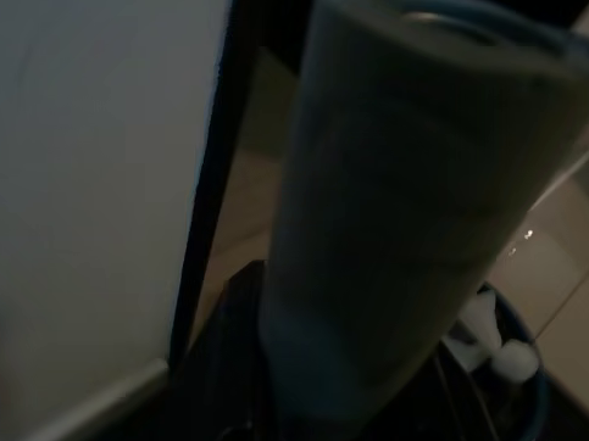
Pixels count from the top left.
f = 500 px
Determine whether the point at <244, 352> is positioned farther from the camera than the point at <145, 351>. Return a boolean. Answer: false
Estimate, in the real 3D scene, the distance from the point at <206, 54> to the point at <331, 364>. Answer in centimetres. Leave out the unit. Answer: 35.3
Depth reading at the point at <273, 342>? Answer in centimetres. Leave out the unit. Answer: 6.5
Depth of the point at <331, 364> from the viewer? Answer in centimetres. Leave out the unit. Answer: 6.3
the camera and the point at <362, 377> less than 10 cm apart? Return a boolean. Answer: true
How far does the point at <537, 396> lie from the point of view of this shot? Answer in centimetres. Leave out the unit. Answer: 59.9
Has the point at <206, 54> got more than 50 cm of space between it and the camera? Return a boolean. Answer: false
